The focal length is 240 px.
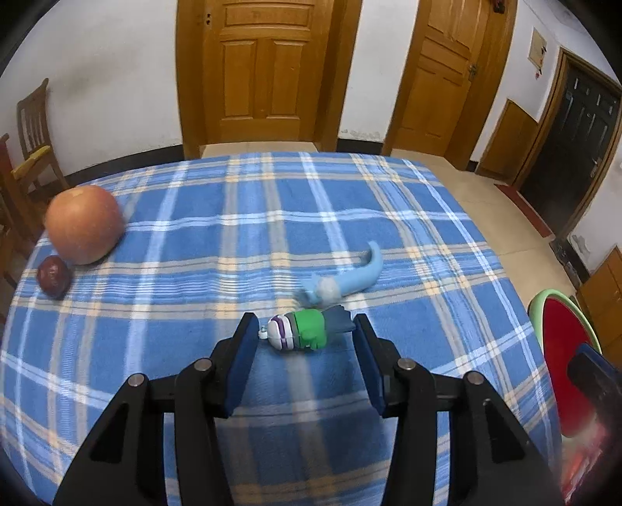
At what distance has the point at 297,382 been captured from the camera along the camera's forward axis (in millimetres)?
119

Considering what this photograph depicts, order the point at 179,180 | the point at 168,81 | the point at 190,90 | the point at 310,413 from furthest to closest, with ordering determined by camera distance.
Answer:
the point at 190,90 → the point at 168,81 → the point at 179,180 → the point at 310,413

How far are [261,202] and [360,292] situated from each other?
118mm

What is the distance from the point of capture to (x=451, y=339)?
141mm

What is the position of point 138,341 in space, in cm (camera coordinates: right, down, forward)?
(-10.7, 5.3, 11.6)

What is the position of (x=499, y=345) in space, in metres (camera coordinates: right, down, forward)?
(0.156, 0.071, 0.138)

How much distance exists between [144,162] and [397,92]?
1674mm

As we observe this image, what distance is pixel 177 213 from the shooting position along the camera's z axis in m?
0.191

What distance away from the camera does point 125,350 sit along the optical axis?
0.362ft

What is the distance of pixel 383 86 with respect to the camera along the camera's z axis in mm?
1138

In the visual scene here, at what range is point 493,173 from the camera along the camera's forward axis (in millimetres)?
1832

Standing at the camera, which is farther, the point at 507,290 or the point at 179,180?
the point at 179,180

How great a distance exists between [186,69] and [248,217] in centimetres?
135.4

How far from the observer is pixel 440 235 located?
0.210 metres

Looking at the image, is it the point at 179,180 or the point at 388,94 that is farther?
the point at 388,94

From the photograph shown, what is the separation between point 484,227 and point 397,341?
5.059 feet

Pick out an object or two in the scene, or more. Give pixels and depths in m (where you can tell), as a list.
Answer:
- green-rimmed basin (559, 342)
- big orange-red fruit (84, 223)
- blue plaid tablecloth (233, 218): 0.193 m

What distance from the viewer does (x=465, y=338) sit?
14.2 cm
